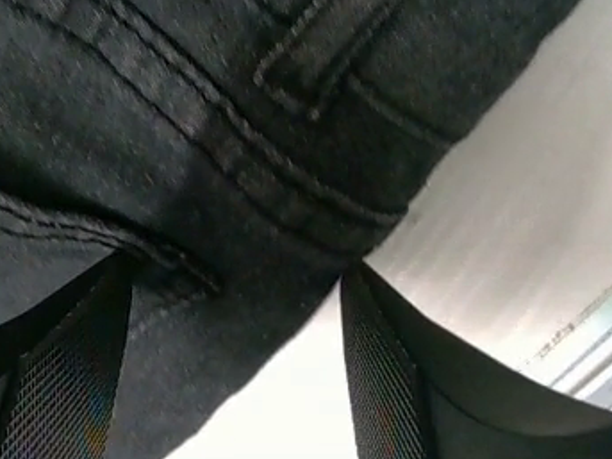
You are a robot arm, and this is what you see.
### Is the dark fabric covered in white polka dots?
No, the dark fabric has no polka dots; it is plain with stitched seams.

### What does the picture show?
A close-up of a dark, denim-like garment with stitched seams lying on a pale surface, with two black ridged gripper fingers reaching in from the bottom.

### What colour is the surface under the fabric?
The surface under the fabric is white or pale grey.

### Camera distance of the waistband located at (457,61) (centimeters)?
11.2 cm.

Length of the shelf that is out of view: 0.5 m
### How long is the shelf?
The shelf is 0.5 m long.

